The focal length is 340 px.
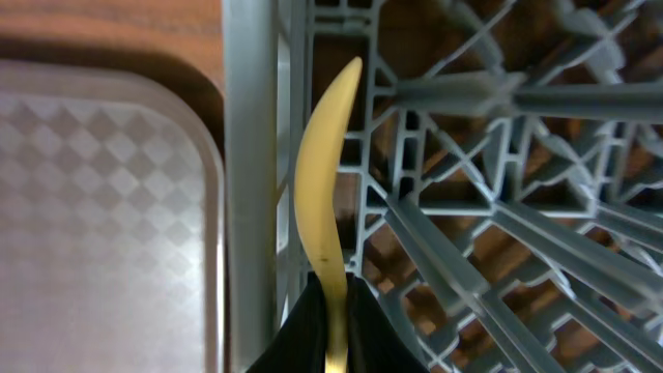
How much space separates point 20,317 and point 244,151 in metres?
0.207

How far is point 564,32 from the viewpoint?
0.503 ft

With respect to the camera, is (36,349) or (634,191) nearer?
(634,191)

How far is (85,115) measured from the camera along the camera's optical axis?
15.8cm

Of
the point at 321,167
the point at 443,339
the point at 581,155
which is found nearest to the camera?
the point at 321,167

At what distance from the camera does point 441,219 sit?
172mm

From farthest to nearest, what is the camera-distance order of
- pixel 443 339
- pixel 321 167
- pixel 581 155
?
pixel 443 339 → pixel 581 155 → pixel 321 167

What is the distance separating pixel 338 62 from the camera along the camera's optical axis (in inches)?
6.08

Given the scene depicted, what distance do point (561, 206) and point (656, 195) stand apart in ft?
0.165

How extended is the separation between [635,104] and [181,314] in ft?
0.704

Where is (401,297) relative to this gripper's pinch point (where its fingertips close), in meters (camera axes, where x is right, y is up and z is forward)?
(0.037, -0.022, 0.074)

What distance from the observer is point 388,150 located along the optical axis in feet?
0.527

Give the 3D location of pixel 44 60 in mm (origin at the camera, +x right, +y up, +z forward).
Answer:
(-131, 57, 153)

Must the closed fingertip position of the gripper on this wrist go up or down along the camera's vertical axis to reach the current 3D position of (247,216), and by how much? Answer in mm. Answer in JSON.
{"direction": "up", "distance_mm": 28}

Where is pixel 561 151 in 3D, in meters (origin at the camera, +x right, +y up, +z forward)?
(0.108, 0.015, 0.154)

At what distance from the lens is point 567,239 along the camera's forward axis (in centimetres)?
11.9

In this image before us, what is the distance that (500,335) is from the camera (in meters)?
0.154

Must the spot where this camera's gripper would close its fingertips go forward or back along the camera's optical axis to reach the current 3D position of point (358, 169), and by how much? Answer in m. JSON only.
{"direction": "forward", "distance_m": 0.061}

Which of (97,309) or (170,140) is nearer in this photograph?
(170,140)

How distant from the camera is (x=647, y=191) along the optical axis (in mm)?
170

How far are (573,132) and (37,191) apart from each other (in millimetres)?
272

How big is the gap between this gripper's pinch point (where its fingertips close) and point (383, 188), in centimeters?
8.0

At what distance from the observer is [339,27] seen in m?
0.142

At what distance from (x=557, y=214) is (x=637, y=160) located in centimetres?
4.9

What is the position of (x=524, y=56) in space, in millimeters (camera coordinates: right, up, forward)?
(95, 62, 161)

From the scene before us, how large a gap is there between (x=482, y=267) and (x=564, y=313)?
0.159 feet

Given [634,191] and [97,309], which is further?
[97,309]
